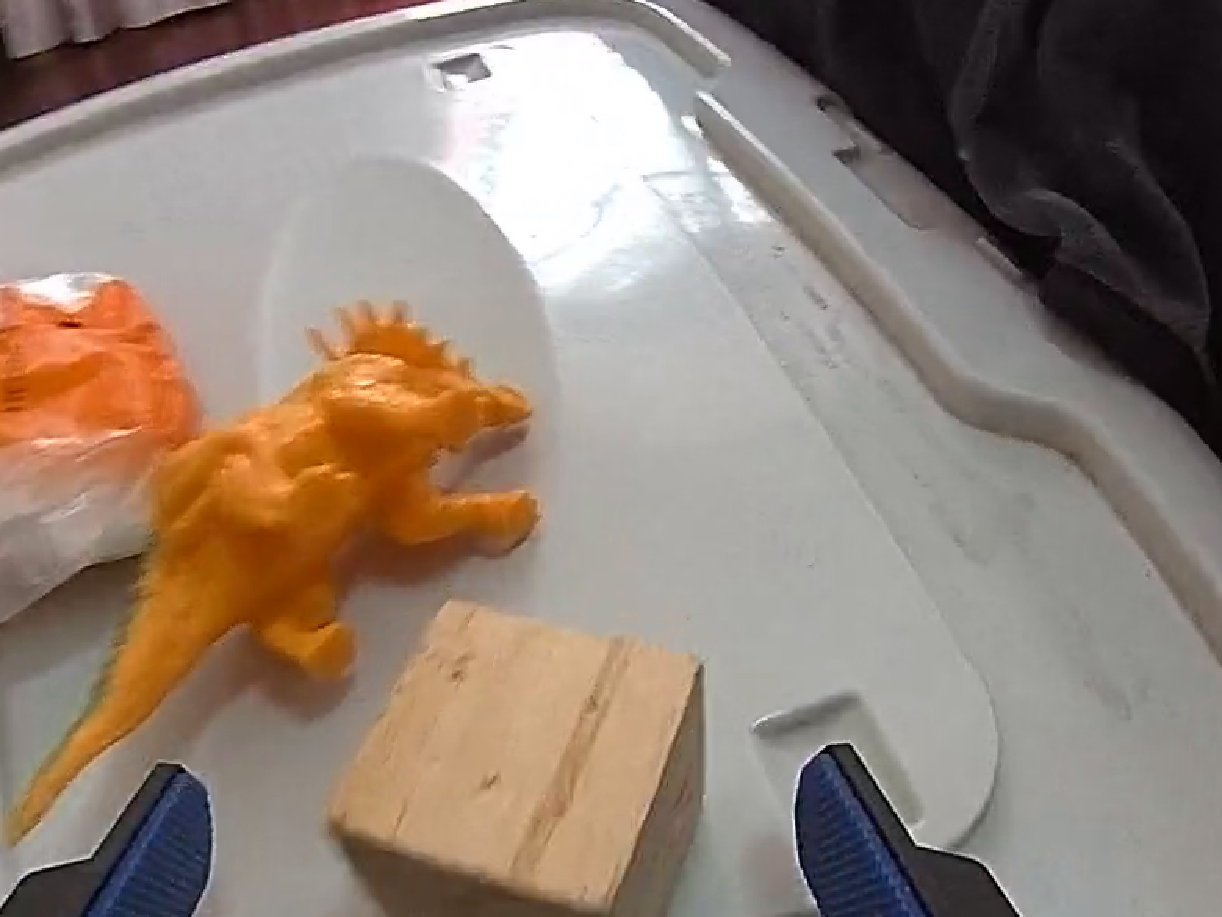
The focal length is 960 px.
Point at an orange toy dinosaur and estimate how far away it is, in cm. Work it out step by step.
Pixel: (262, 498)
Edges: (157, 468), (311, 674)
Size in pixels = √((311 − 157)² + (674 − 468)²) = 257 px
Actual size ≈ 4.2 cm
Depth = focal length × actual size / size in pixels = 960 × 4.2 / 257 = 15.7 cm
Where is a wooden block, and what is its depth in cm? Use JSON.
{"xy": [513, 809], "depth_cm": 10.1}
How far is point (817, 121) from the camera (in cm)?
25.9
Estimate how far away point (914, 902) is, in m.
0.081
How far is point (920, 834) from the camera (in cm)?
12.5
